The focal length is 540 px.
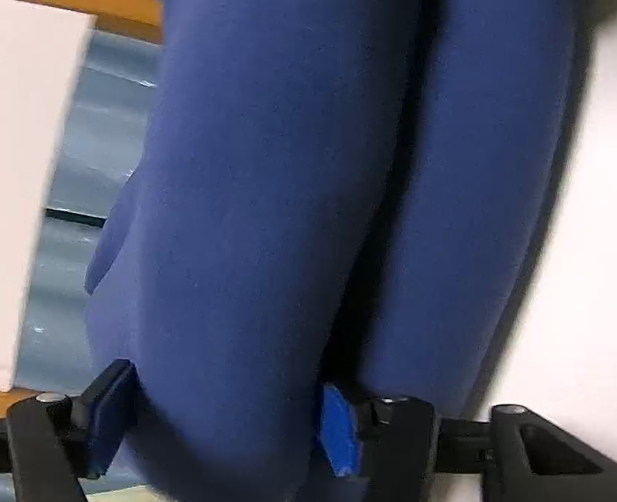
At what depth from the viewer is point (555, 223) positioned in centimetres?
14.3

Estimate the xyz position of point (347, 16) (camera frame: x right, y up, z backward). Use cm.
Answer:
(1.0, 5.3, -11.5)

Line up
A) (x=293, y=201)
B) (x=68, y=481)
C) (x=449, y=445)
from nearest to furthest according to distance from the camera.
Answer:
(x=68, y=481) < (x=449, y=445) < (x=293, y=201)

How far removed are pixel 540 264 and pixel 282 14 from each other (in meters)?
0.096

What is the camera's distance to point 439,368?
0.138m

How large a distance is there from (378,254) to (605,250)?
61 millimetres

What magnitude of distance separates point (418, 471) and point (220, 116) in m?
0.085

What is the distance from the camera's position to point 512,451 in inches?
3.33

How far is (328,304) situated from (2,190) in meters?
0.338

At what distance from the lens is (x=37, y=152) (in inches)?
14.76

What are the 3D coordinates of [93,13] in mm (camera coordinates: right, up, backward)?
(-162, 187, -371)

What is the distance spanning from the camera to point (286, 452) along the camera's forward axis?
0.445 feet

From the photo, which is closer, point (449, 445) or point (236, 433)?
point (449, 445)

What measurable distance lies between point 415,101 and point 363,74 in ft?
0.066

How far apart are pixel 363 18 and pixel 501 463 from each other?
0.315 feet

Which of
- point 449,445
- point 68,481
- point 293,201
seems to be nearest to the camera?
point 68,481

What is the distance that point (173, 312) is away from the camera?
0.127 meters

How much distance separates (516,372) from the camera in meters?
0.144

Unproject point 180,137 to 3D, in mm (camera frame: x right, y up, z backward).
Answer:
(-29, 27, -122)

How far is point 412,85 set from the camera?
13.2cm

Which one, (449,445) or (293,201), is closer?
(449,445)

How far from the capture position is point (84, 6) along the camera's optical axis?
0.364 meters

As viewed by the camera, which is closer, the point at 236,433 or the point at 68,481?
the point at 68,481
